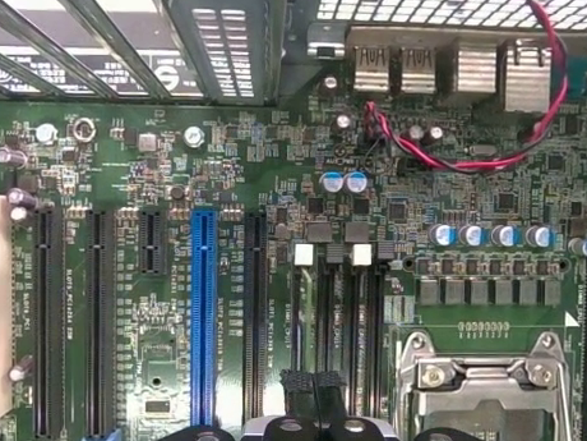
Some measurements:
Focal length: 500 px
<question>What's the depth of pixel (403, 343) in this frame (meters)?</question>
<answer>roughly 0.208 m</answer>
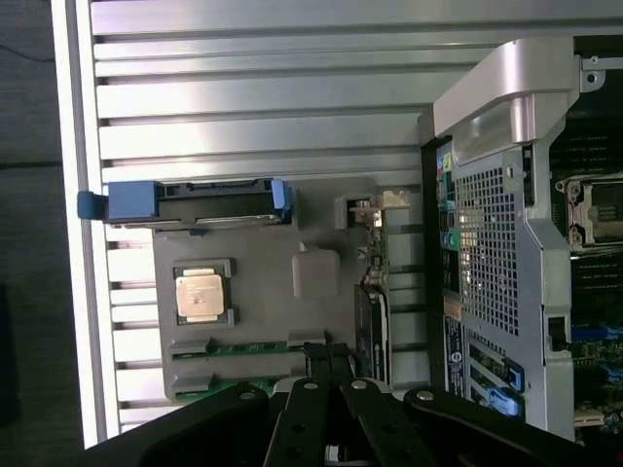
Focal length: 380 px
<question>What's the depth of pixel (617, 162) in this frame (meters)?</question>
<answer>roughly 0.366 m</answer>
